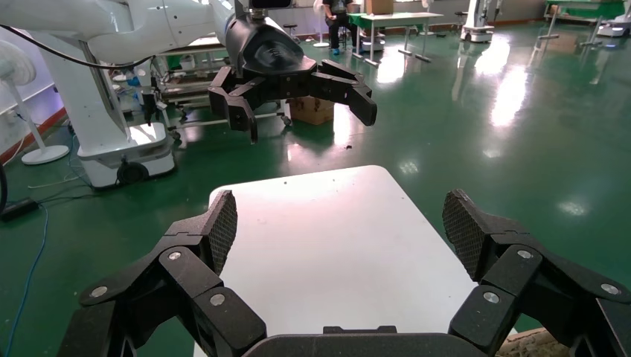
Okay, point 578,104 versus point 394,245: which one's closer to the camera? Reply in plain English. Answer: Should be point 394,245.
Okay, point 338,155 versus point 548,115: which one's closer to the camera? Reply in plain English. Answer: Should be point 338,155.
Okay, point 580,251 versus point 415,171: which one's closer to the camera? Reply in plain English. Answer: Should be point 580,251.
So how far away from us is point 256,153 in this picture (feet)? Round it. Reply in plain English. Answer: Somewhere near 8 ft.
Find the real distance, not the image one, between point 394,245 and point 415,171. Report lengths in feet. Round it. Reply in plain English. Answer: Roughly 5 ft.
How far are point 256,153 and point 338,155 from each other (feet)? Round it. Reply in plain English. Answer: My estimate is 2 ft.
